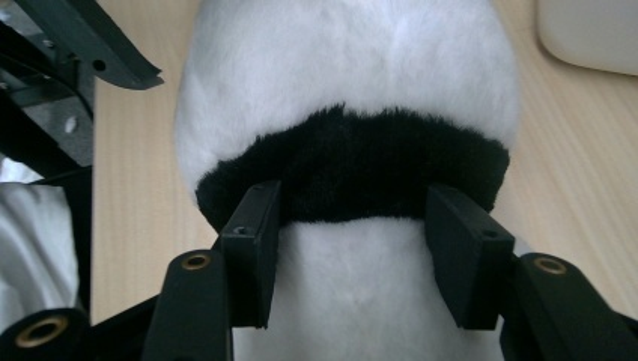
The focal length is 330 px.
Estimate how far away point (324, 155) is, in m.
0.102
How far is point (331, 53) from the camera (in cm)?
9.8
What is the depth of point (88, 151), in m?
1.019
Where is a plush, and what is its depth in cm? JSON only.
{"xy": [346, 68], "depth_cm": 9.8}
